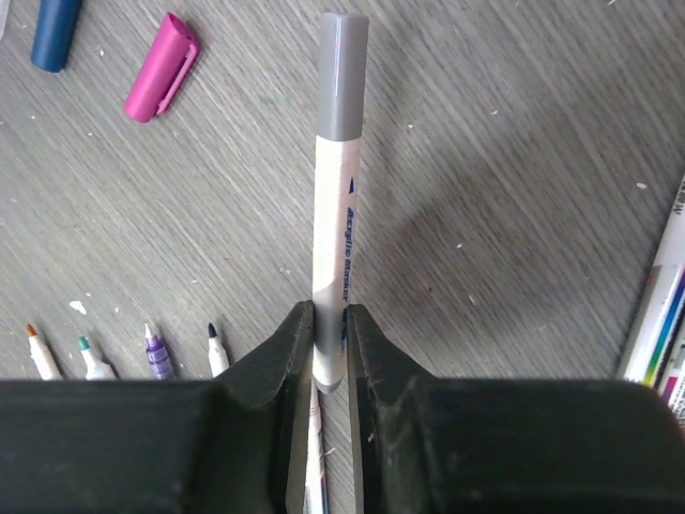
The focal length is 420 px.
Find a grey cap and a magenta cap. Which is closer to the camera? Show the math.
Grey cap: at (344, 36), depth ~ 10.1 cm
Magenta cap: at (174, 48), depth ~ 15.1 cm
Depths: 10.1 < 15.1
Closer to the camera: grey cap
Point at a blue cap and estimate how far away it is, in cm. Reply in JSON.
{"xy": [46, 53], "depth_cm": 16.9}
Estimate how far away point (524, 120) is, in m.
0.13
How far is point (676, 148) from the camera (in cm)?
12.3
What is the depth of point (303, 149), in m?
0.16
